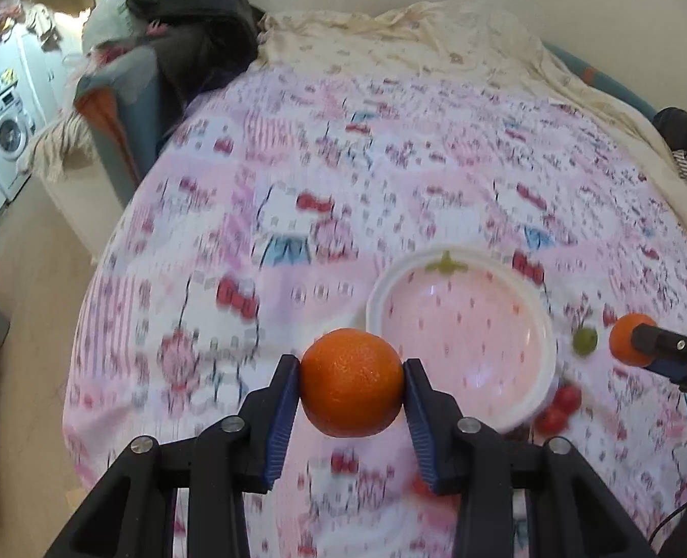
<question>Estimate how far the bed at column 398, row 174 lies from the pink bowl at column 464, row 339 in the physical scene.
[A] 55.8 inches
[B] 17.6 inches
[C] 31.4 inches
[D] 9.9 inches</question>
<answer>D</answer>
<question>How far is it from the orange at column 351, row 381 over to pixel column 192, row 303?
[A] 17.8 inches
[B] 4.1 inches
[C] 8.5 inches</question>
<answer>C</answer>
<question>Tell me the distance between the camera and the orange at column 351, row 381.
[A] 3.9 inches
[B] 2.1 inches
[C] 7.3 inches
[D] 1.1 inches</question>
<answer>A</answer>
